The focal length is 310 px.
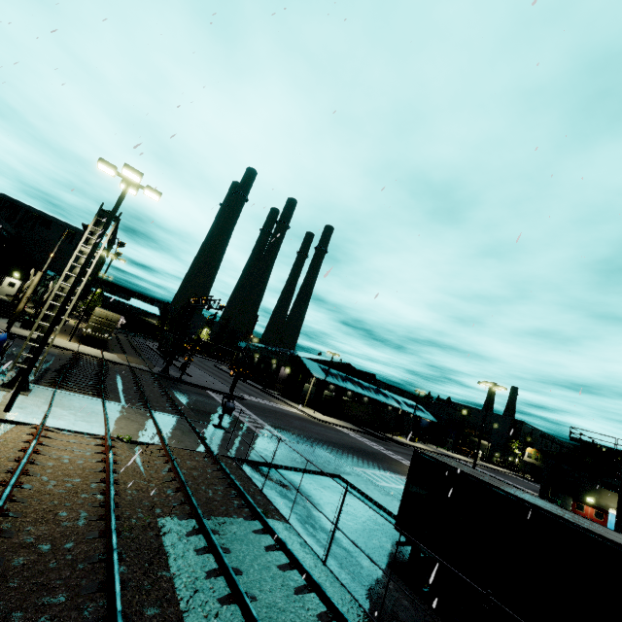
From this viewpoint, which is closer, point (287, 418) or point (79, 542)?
point (79, 542)

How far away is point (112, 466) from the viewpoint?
940 cm

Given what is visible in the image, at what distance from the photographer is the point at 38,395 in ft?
45.2

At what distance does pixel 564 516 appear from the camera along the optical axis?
8227 millimetres

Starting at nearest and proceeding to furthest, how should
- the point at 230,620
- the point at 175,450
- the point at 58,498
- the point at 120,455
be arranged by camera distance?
the point at 230,620, the point at 58,498, the point at 120,455, the point at 175,450

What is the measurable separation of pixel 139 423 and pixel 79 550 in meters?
9.48

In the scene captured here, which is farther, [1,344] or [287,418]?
[287,418]

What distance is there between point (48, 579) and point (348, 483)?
49.7ft

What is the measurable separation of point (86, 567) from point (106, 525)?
1283 millimetres

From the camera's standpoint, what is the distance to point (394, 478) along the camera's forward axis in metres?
24.1

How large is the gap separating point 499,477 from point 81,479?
66.8 m

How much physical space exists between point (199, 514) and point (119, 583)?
10.5 feet

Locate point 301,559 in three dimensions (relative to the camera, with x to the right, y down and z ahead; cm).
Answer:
(-25, 679, 851)

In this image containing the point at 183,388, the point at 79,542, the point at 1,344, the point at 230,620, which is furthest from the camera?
the point at 183,388

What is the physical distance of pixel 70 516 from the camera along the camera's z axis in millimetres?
6980

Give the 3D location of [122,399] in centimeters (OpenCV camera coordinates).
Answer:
(-1138, 538, 1881)

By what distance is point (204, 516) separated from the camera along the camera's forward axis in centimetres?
884

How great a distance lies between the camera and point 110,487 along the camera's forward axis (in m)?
8.30

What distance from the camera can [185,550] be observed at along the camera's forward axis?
24.0 ft

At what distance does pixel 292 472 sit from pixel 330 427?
25.2m

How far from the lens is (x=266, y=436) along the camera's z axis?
21.4m

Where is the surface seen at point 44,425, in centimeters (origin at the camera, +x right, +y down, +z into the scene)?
(-941, 403, 1097)

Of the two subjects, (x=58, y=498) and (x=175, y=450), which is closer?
(x=58, y=498)
